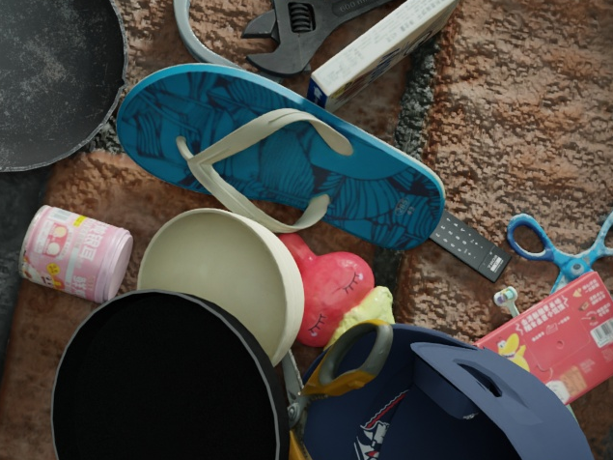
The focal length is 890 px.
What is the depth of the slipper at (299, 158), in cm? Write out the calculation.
Opposite edges: (121, 102), (444, 197)
Actual size parallel to the image plane ≈ 28.7 cm
Size in pixels = sqrt((444 - 121)^2 + (197 - 102)^2) = 337 px
Distance = focal length * actual size / size in pixels = 890 * 28.7 / 337 = 75.8 cm
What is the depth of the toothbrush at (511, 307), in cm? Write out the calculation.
Opposite edges: (508, 286), (569, 411)
Actual size parallel to the image plane ≈ 12.6 cm
Size in pixels = sqrt((569 - 508)^2 + (411 - 286)^2) = 139 px
Distance = focal length * actual size / size in pixels = 890 * 12.6 / 139 = 80.7 cm
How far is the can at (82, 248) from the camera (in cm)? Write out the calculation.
Opposite edges: (23, 237), (126, 270)
Actual size parallel to the image plane ≈ 9.1 cm
Size in pixels = sqrt((126 - 23)^2 + (270 - 237)^2) = 108 px
Distance = focal length * actual size / size in pixels = 890 * 9.1 / 108 = 75.0 cm
